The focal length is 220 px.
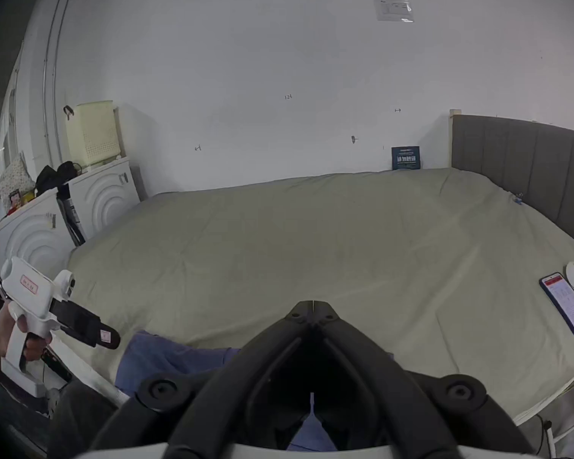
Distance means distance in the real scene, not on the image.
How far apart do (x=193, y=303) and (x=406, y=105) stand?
129.9cm

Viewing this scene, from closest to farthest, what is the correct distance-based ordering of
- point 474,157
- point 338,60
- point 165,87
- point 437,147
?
point 474,157 → point 338,60 → point 437,147 → point 165,87

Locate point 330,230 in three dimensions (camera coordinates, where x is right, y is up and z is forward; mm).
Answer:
(121, -4, 588)

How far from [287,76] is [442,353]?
1.294 metres

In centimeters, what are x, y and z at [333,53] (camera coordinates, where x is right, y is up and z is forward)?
(21.9, 94.1, 87.4)

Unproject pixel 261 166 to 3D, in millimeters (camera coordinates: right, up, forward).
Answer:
(-161, 374, 1259)

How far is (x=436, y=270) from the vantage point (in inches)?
14.21

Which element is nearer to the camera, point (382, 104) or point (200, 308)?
point (200, 308)

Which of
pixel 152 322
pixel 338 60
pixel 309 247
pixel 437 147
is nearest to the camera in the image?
pixel 152 322

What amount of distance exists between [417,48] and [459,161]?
689 millimetres

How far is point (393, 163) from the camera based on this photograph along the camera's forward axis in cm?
110.0

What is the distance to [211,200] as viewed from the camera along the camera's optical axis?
41.41 inches

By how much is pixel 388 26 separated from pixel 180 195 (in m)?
1.616

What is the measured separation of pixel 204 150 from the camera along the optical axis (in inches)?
50.30

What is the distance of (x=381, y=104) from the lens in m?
0.961

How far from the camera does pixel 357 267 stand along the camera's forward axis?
1.431ft

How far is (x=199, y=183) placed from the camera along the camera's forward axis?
1.391 metres

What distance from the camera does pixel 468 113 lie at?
83.6cm

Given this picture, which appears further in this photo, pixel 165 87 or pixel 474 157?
pixel 165 87

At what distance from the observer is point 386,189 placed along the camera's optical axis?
31.12 inches

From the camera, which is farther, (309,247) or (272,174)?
(272,174)

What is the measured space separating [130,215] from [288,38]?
1.349 m

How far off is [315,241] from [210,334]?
1.108 ft
